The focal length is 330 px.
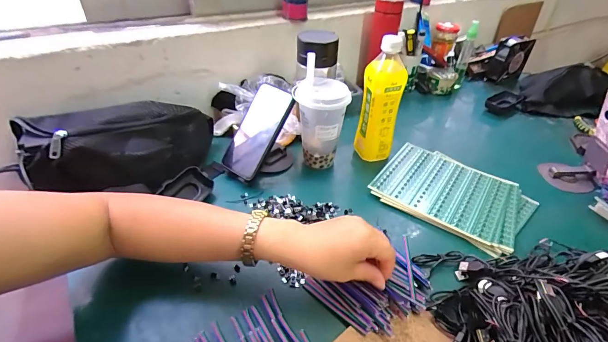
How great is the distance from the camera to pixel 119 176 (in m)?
0.498

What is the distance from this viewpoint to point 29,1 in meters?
0.557

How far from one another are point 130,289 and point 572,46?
187.8cm

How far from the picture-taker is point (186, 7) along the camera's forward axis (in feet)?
2.047

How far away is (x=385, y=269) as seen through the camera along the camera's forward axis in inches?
14.73

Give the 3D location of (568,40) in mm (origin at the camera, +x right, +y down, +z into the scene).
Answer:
(1179, -581, 1388)

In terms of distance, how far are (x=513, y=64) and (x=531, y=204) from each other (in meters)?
0.549

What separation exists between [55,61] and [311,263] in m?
0.490

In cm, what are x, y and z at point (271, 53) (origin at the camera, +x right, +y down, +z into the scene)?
(-6.7, -24.6, 68.4)

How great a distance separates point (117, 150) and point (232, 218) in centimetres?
25.2

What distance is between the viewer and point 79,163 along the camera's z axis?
475 millimetres

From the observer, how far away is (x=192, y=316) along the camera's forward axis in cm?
38.0

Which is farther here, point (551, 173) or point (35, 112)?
point (551, 173)

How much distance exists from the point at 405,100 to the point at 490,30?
0.465 meters

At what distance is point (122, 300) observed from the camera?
40.3cm

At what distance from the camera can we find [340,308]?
1.251ft

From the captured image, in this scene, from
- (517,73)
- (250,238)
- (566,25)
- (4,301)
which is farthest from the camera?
(566,25)

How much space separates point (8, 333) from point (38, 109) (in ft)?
1.653

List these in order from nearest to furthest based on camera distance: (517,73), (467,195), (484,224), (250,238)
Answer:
(250,238), (484,224), (467,195), (517,73)

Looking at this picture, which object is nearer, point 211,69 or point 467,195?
point 467,195

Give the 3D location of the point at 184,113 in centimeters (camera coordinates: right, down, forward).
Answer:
(-19.4, -9.4, 54.6)

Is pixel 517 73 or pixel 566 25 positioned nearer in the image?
pixel 517 73

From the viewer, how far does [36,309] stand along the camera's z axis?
0.742 metres
